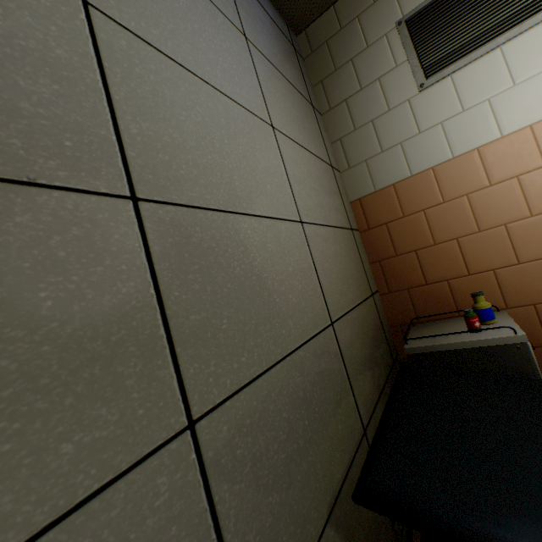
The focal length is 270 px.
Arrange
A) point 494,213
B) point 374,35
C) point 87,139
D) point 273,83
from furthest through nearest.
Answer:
point 374,35 → point 494,213 → point 273,83 → point 87,139

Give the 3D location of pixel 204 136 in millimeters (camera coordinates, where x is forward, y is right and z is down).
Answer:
(849, -208, -421)

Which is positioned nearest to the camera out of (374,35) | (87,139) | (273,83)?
(87,139)

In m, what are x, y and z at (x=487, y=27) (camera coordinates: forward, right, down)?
(1.59, 1.27, -1.43)

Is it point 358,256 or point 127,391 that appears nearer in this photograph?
point 127,391

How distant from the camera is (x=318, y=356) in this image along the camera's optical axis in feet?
3.42

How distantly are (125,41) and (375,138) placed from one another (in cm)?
176

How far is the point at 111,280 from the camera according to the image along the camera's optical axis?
500 millimetres

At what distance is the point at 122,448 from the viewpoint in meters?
0.44

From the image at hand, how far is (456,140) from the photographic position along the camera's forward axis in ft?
5.68

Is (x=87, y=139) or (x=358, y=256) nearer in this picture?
(x=87, y=139)

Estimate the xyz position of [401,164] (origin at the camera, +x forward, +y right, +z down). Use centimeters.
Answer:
(191, 92, -75)

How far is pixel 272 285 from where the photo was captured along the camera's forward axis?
92 centimetres

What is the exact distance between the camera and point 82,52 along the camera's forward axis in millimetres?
583

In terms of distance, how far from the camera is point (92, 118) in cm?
56

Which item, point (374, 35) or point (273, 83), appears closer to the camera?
point (273, 83)

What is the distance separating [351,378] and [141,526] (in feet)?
3.22

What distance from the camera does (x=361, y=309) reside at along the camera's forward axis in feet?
5.32

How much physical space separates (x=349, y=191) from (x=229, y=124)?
4.48 feet

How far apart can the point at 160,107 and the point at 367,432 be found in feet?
4.79

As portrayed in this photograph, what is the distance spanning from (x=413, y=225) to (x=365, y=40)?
1.39 m

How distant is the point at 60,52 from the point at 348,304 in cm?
140

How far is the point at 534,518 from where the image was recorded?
1.68ft
